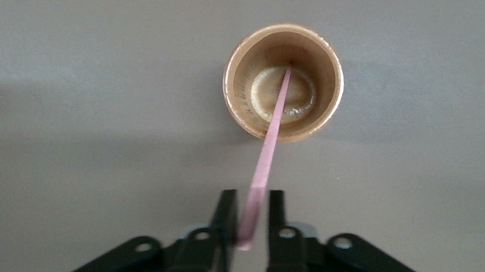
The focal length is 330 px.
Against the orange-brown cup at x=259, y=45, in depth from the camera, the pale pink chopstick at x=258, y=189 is closer.
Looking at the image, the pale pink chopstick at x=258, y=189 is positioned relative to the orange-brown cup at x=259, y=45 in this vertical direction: down.
